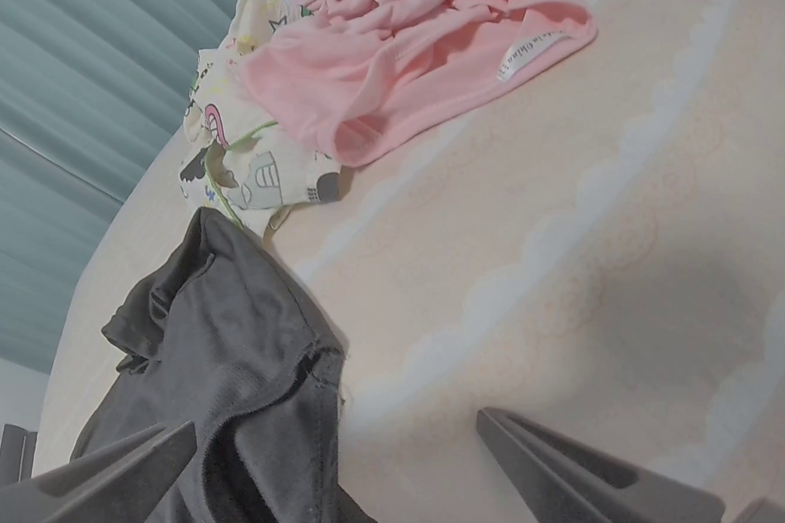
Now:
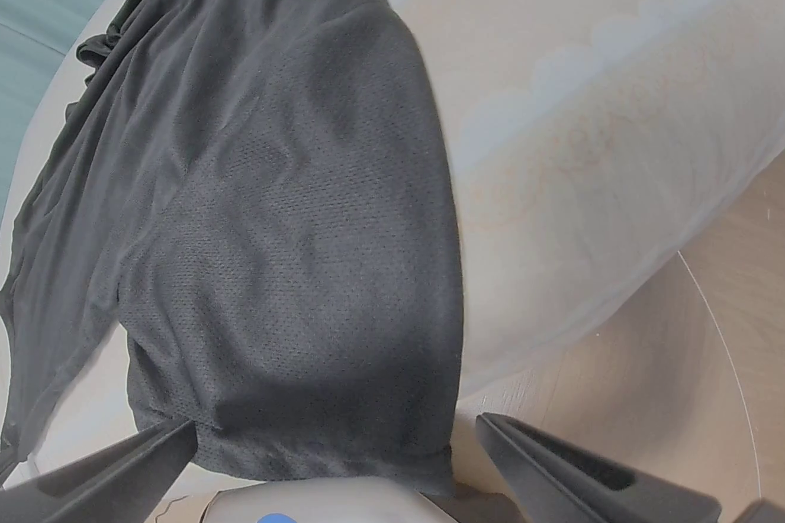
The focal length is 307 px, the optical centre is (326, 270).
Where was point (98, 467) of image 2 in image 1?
on the gripper
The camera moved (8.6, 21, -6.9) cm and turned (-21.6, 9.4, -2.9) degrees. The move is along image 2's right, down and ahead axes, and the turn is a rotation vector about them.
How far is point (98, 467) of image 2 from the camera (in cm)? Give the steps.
Match in image 1: it moves with the camera, so can't triangulate
Depth by eye ~ 5.3 cm
